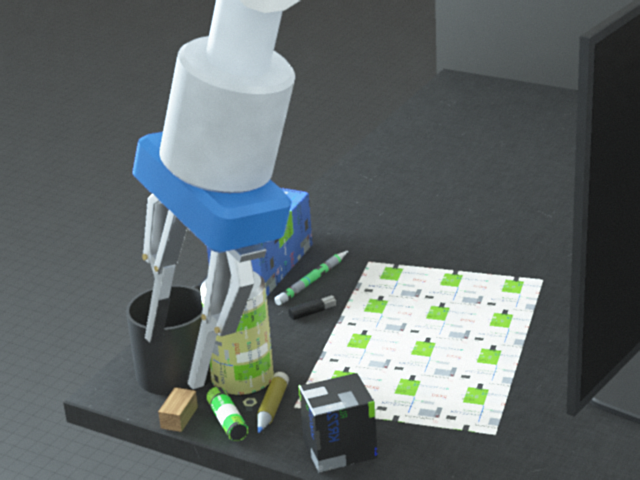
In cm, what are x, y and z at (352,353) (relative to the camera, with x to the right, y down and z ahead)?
(3.5, 12.4, 154.4)

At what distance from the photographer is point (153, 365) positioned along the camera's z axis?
1480 millimetres

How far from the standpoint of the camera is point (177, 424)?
1.438m

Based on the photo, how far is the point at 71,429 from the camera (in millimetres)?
2755

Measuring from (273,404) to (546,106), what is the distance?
806mm

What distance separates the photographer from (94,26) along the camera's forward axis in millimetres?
4632

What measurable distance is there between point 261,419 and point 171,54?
307.7 centimetres

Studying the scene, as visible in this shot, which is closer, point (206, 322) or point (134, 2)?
point (206, 322)

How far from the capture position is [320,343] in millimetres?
1565

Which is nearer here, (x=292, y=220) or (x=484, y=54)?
(x=292, y=220)

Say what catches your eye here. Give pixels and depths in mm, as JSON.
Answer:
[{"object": "box", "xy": [338, 421], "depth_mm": 1350}, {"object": "mug", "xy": [177, 343], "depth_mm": 1465}]

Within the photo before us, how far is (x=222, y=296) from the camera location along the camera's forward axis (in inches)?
36.57

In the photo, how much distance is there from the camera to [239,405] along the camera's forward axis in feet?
4.837

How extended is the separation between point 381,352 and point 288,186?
2059 mm

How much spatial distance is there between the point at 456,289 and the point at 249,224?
79.8 cm

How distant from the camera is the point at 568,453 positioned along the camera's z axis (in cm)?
137.6

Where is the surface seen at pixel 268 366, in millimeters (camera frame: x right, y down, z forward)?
(-54, 133, 1488)

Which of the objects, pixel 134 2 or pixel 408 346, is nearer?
pixel 408 346
